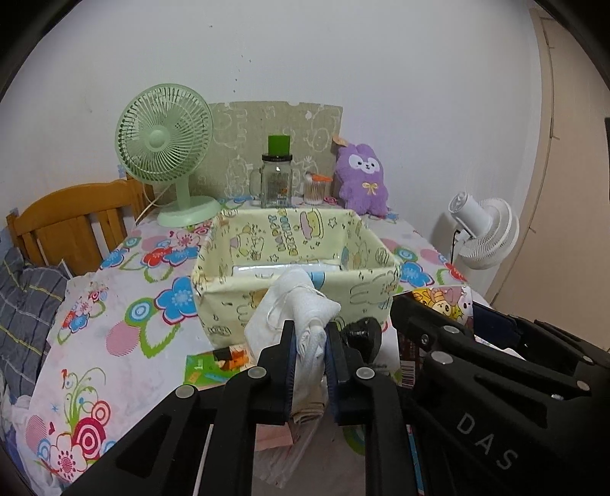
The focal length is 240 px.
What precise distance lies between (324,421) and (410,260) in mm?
333

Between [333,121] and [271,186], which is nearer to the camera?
[271,186]

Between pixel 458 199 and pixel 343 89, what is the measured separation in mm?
502

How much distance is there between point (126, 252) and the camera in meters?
0.37

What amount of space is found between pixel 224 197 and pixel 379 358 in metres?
0.59

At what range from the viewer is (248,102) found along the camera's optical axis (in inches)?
19.58

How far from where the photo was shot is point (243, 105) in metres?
0.50

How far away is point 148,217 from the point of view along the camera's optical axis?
51.4 cm

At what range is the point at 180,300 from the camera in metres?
0.29

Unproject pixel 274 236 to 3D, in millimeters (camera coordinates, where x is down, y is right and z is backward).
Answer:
(-42, -47, -329)

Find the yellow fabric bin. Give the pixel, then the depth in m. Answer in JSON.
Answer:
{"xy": [297, 260], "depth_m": 0.352}

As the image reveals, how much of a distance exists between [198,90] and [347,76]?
40.8cm

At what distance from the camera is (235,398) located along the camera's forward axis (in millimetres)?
62

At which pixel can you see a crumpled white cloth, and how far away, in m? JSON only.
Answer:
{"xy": [301, 301], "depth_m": 0.120}

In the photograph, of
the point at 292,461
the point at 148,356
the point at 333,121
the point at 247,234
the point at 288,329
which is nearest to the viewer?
the point at 288,329

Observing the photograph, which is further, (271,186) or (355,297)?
(271,186)

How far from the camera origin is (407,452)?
0.04 metres

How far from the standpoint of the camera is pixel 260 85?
0.47 meters

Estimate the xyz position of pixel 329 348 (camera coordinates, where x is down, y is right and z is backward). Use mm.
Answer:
(35, 9, -96)
